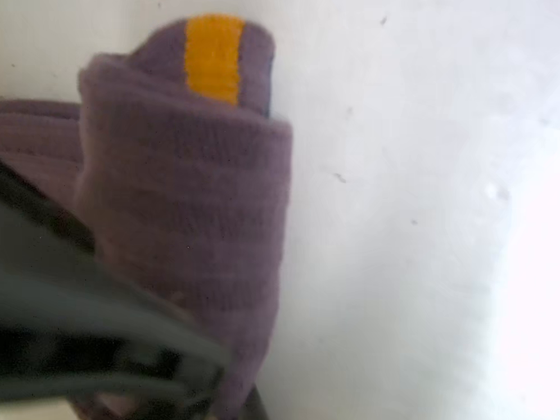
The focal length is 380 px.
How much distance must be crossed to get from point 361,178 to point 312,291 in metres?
0.029

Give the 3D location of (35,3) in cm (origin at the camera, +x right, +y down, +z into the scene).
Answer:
(-7.7, -6.1, 10.2)

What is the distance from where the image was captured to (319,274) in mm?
98

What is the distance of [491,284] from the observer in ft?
0.290

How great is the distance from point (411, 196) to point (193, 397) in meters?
0.059

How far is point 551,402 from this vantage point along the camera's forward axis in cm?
9.1

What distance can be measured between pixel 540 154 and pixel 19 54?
0.142 metres

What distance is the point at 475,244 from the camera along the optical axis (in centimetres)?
8.7

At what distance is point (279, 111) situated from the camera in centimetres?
9.1

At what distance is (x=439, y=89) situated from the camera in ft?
0.269

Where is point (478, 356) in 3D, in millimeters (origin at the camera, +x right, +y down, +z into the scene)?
(40, 29, 92)

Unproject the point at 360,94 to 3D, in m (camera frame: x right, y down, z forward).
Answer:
(0.016, -0.024, 0.085)

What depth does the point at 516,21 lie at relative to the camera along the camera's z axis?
0.077m

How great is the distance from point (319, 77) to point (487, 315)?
5.8cm

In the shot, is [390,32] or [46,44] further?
[46,44]

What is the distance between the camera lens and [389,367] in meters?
0.099

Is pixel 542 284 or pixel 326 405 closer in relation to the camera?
pixel 542 284

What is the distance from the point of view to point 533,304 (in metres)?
0.087

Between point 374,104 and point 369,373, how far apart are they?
0.060m

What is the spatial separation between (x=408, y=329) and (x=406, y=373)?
0.034ft
